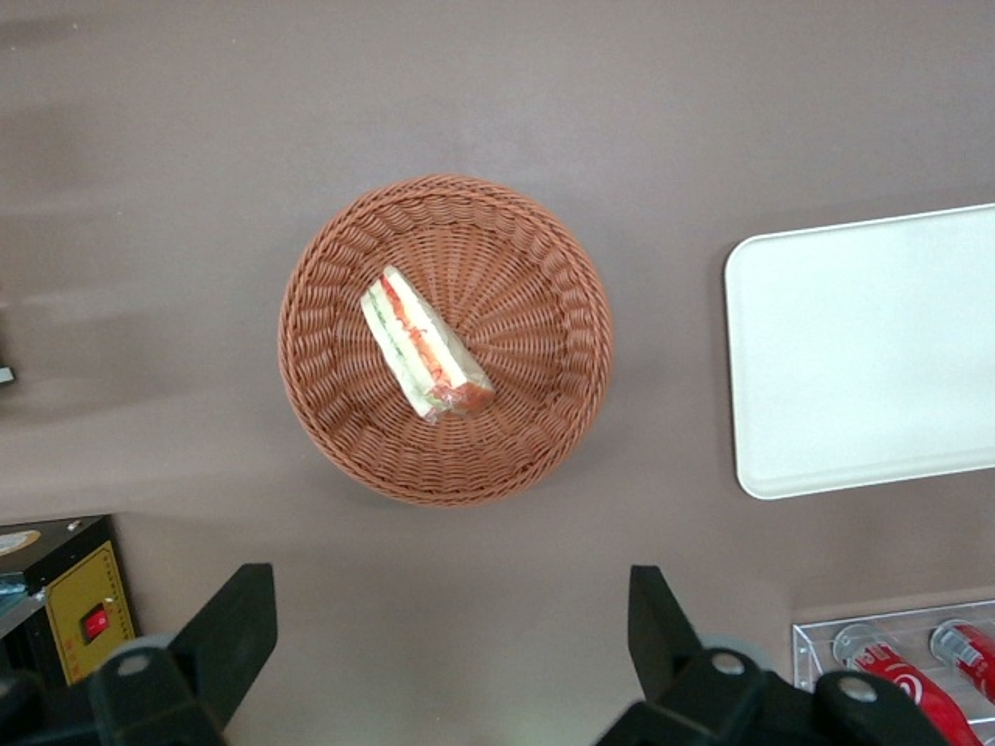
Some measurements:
The position of the round reddish-brown wicker basket seen at x=543, y=266, relative to the cream tray seen at x=872, y=358 in the camera's left/right, up/down and forward/back directions, is 331 mm to the left, 82 mm up and 45 mm back.
In this photo, the way the cream tray seen at x=872, y=358 must go, left or right, to reach the sandwich is left.
